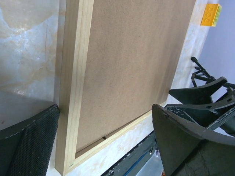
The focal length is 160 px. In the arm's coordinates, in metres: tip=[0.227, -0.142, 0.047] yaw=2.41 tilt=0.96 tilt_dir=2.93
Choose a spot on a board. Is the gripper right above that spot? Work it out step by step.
Board: at (130, 66)
Going straight down, the gripper lands at: (84, 99)
Offset right in the picture ≈ 0.090 m
Offset up in the picture ≈ 0.014 m
Picture right, in the arm's axes = (cos(yaw), sin(yaw)) = (cos(2.41), sin(2.41)) = (-0.744, 0.668)
Picture up, in the arm's axes = (-sin(yaw), cos(yaw)) = (-0.668, -0.744)
Move = offset right × picture right + offset up × picture up = 0.090 × (-0.744, 0.668) + 0.014 × (-0.668, -0.744) = (-0.076, 0.050) m
Goal = tip + move = (0.227, -0.142) + (-0.076, 0.050) = (0.151, -0.092) m
Length of the move = √((-0.076)² + 0.050²) = 0.091 m
Lined up (within 0.02 m)? 0.091 ≥ 0.02, so no
